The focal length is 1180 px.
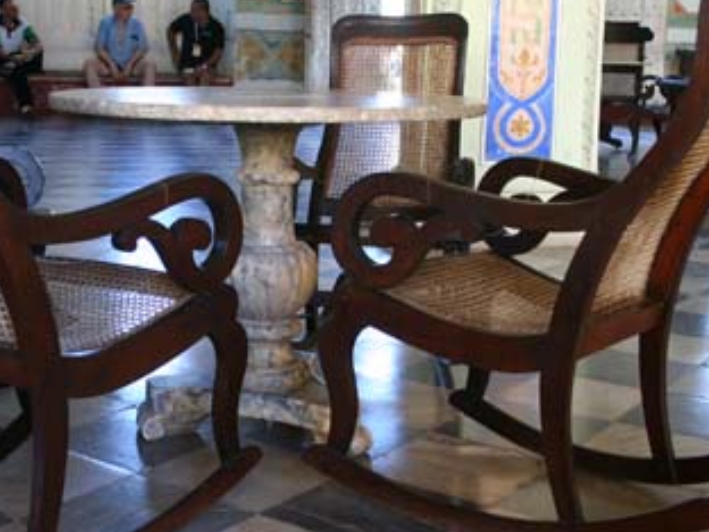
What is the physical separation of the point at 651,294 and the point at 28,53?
9503 mm

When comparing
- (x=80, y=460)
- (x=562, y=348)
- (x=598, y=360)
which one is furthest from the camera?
(x=598, y=360)

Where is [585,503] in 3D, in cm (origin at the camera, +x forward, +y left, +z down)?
(221, -42, 44)

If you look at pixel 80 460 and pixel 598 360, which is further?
pixel 598 360

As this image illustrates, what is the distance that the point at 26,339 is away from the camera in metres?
1.69

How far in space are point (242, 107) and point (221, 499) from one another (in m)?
0.71

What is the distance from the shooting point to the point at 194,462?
7.60 feet

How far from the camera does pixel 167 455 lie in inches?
92.6

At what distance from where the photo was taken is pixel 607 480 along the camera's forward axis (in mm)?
2332

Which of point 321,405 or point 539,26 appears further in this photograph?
point 539,26

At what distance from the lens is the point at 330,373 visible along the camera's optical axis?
2.20 m

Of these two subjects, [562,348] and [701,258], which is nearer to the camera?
[562,348]

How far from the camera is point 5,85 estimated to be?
11.1 metres

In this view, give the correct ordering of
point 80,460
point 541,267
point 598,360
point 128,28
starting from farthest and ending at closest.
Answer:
point 128,28, point 541,267, point 598,360, point 80,460

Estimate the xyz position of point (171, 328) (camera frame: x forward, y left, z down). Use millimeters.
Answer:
(1936, 303, 103)

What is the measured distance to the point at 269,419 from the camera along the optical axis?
99.6 inches

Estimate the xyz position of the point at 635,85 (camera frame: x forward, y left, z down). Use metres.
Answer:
(9.07, -2.12, -1.37)

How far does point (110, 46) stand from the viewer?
1101 centimetres

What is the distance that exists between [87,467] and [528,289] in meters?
0.92

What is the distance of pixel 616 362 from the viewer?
3.23 metres

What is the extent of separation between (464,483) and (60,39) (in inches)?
413

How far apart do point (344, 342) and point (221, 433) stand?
11.5 inches

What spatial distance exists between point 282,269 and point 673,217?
0.84 m
